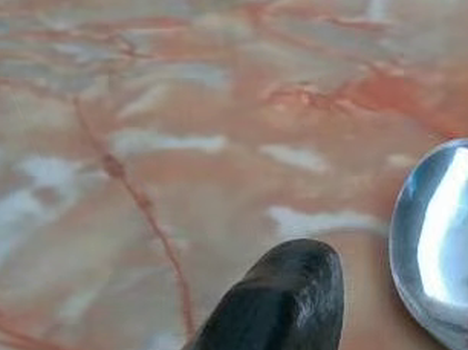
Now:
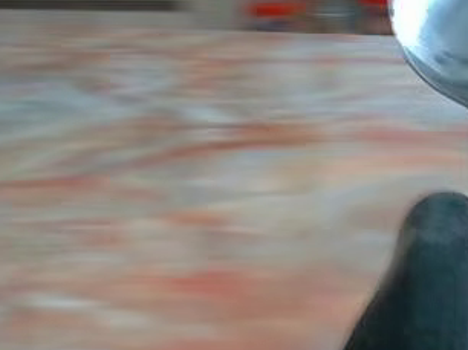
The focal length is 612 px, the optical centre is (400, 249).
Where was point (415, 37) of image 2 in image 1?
moved
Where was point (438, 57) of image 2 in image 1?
moved
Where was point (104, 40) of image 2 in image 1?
out of view
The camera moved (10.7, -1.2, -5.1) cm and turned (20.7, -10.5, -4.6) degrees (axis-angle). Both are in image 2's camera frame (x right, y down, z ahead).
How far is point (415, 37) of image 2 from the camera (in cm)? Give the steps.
Match in image 1: it moved, so can't triangulate
Depth ~ 12.6 cm
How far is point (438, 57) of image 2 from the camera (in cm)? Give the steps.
Match in image 1: it moved, so can't triangulate
Depth ~ 12.5 cm
